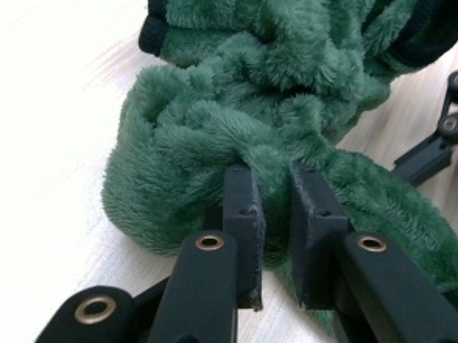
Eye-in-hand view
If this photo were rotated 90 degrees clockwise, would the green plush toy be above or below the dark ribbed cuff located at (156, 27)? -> Below.
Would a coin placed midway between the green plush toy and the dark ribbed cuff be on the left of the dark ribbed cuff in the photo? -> No.
